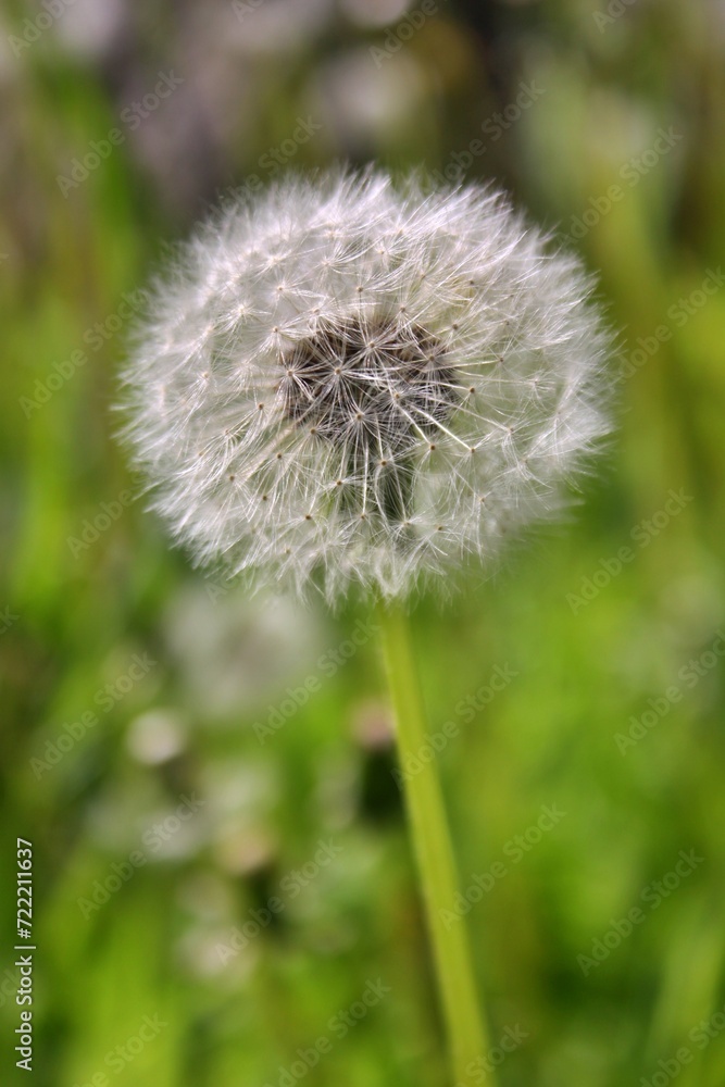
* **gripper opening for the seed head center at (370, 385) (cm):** 1.6
